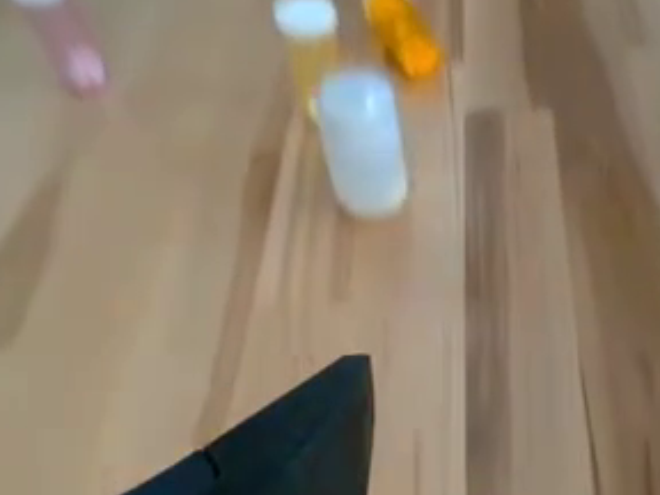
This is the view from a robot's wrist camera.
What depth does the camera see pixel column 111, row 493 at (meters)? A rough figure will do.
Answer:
0.28 m
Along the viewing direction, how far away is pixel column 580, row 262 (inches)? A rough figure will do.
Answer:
12 in
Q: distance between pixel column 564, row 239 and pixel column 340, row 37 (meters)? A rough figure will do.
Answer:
0.19 m
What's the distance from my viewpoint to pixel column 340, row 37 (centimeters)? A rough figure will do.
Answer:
42 cm
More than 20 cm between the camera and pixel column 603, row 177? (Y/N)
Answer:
Y
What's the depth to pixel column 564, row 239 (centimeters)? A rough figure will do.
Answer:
31 cm
